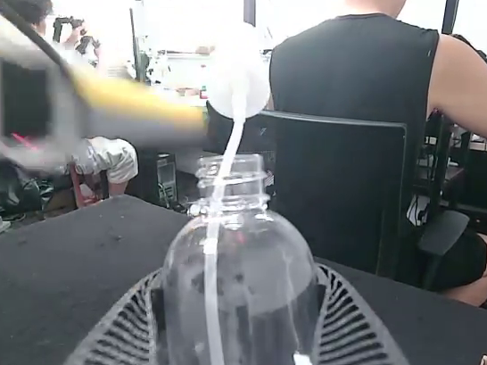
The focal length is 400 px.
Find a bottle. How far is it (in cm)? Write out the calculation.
Pixel: (262, 307)
Endpoints: (164, 294), (315, 285)
Span in pixels = √((315 − 164)² + (294 − 285)²) = 151 px
Real span ≈ 4.9 cm
Distance = focal length × real span ÷ span in pixels = 400 × 4.9 ÷ 151 = 13.0 cm
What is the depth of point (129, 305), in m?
0.120
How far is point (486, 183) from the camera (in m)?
1.601
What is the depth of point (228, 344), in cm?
12.4
